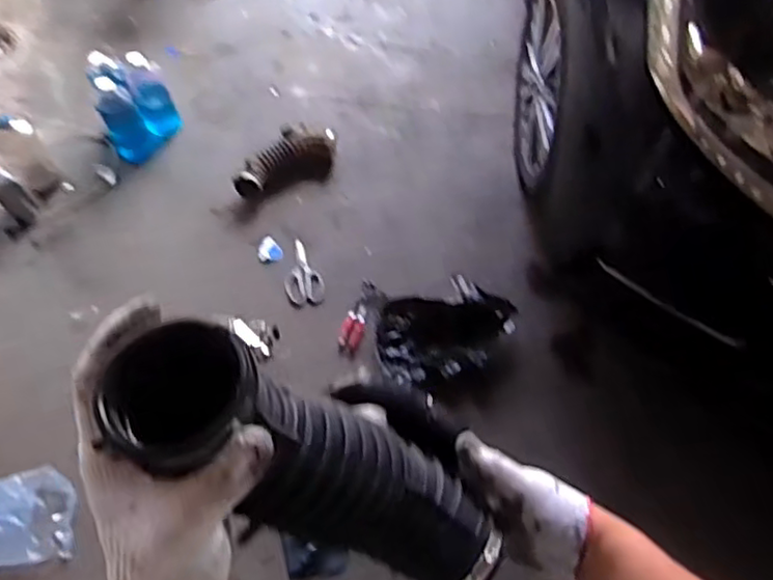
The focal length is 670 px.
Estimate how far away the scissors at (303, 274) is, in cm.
182.3
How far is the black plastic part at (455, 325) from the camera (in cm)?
173.5
